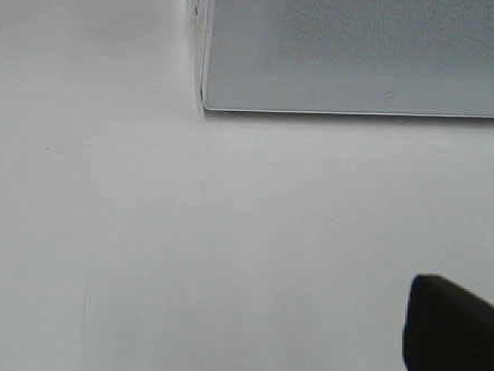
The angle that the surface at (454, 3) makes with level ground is 89°.
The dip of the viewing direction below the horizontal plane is 47°.
